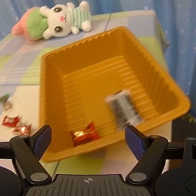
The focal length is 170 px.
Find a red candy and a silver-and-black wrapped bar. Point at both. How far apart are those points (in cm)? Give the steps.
Red candy: at (85, 133), depth ≈ 26.9 cm
Silver-and-black wrapped bar: at (122, 109), depth ≈ 27.2 cm
Offset across the image ≈ 7.2 cm
Depth offset = 27.2 − 26.9 = 0.3 cm
Straight-line distance = √(offset across the image² + depth offset²) = √(7.2² + 0.3²) = 7.2 cm
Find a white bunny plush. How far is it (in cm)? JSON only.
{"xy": [55, 23], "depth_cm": 55.7}
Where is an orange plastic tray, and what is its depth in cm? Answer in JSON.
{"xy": [48, 89], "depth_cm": 31.8}
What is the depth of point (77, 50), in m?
0.39
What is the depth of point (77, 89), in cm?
37.4
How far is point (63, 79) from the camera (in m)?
0.41
